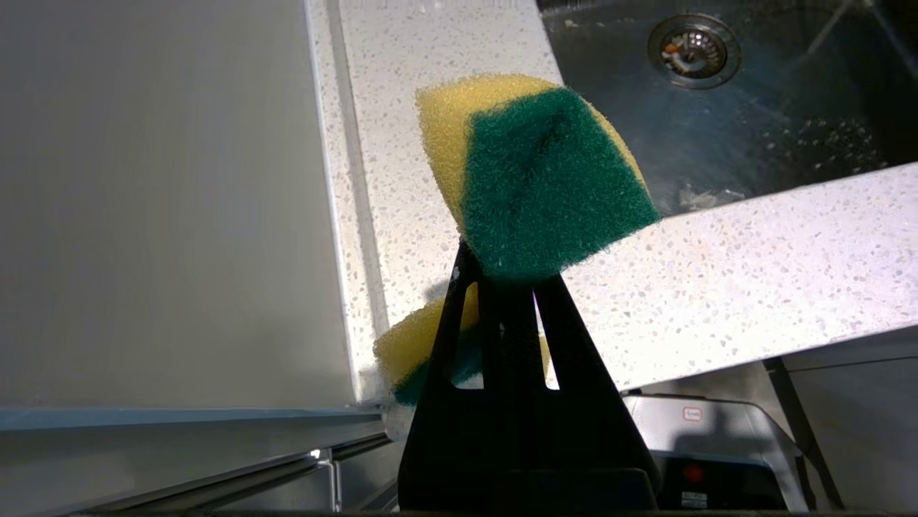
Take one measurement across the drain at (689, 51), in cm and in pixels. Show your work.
Real size ~ 11.9 cm
Edge pixels: (648, 51), (739, 51)
Size in pixels = 739 - 648 = 91 px
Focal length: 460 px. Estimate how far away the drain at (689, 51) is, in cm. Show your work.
Depth = focal length * real size / size in pixels = 460 * 11.9 / 91 = 60.2 cm
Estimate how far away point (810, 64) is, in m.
0.594
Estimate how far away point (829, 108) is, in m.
0.574
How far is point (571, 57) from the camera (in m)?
0.611
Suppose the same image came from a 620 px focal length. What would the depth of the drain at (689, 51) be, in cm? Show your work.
Depth = focal length * real size / size in pixels = 620 * 11.9 / 91 = 81.1 cm
